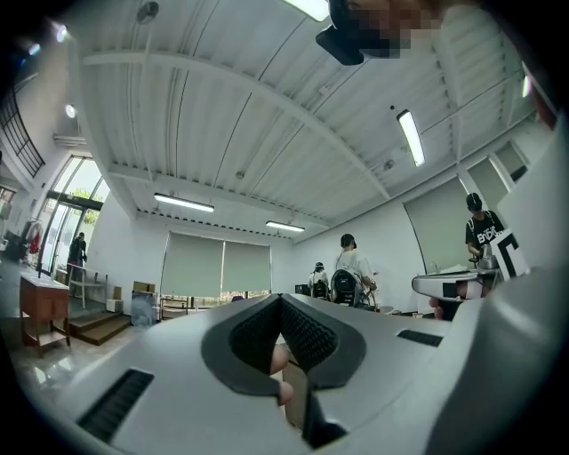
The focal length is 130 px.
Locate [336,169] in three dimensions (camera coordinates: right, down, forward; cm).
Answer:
(92.1, -100.7, 202.8)

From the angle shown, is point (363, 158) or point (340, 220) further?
point (340, 220)

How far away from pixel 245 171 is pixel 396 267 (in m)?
3.541

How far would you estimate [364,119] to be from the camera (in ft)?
3.974

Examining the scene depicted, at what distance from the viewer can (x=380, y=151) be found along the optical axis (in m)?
1.636

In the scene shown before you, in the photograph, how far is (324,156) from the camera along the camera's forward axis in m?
1.795

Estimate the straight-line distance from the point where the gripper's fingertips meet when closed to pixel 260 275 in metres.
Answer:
4.513

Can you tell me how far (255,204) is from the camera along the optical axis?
2.624 metres

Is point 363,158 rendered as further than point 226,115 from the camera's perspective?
Yes

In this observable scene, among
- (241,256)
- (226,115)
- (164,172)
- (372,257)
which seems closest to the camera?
(226,115)

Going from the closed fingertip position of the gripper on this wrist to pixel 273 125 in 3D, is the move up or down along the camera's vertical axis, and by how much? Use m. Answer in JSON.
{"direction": "up", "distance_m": 1.272}

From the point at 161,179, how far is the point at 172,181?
0.205 metres

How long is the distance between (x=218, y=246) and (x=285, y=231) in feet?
7.301

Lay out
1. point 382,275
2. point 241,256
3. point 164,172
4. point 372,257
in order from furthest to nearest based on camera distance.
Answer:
1. point 241,256
2. point 372,257
3. point 382,275
4. point 164,172

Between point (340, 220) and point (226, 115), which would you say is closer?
point (226, 115)

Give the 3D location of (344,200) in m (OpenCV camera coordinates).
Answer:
(1.476, -0.682, 2.917)

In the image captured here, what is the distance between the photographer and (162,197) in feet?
5.953

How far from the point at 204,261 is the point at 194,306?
126.5cm

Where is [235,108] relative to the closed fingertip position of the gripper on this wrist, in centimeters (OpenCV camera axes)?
(-50.0, -134.8, 99.2)

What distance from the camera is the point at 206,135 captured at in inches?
52.41

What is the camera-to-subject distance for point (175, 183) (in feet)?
6.082

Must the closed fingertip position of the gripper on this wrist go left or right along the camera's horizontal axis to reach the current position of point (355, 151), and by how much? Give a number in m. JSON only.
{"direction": "right", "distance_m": 1.096}

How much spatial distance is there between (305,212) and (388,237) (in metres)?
2.100

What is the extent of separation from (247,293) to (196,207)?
9.841 feet

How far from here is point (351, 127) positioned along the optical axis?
1.338m

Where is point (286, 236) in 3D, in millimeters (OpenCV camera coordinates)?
(206, 275, 5001)

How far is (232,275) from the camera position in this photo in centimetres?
383.6
